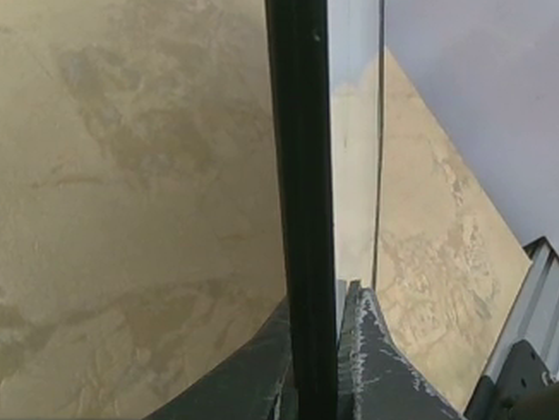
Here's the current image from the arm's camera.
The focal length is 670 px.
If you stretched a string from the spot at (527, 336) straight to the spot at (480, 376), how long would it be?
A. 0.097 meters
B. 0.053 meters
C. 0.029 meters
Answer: A.
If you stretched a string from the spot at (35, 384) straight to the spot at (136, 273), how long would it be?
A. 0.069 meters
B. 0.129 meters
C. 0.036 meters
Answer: A.
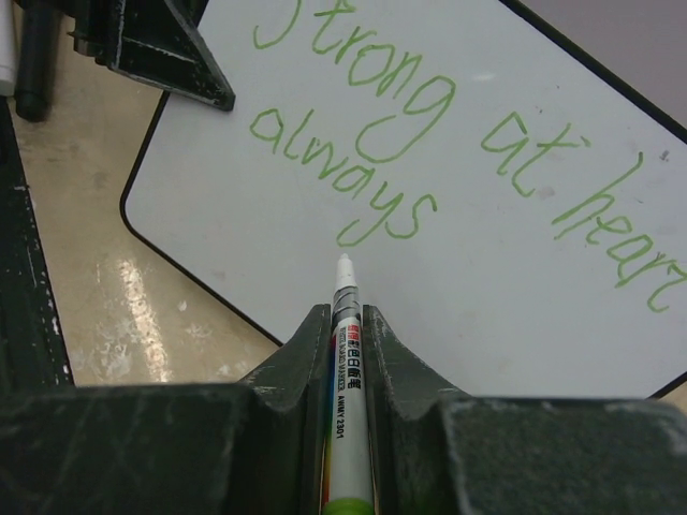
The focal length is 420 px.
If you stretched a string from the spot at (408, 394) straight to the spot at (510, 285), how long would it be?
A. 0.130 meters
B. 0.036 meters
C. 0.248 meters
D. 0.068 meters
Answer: C.
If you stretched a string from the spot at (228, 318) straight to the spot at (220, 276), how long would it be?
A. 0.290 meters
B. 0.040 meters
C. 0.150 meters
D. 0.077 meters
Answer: D.
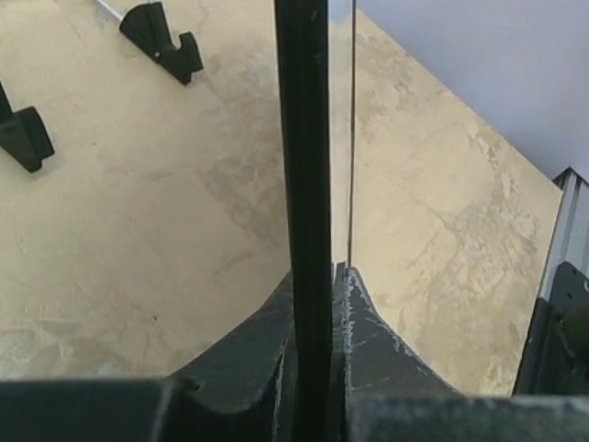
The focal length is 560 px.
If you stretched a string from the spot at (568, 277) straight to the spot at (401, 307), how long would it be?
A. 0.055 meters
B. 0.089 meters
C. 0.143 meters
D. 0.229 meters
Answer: D.
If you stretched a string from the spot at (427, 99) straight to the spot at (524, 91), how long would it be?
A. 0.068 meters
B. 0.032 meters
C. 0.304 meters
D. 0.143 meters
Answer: D.
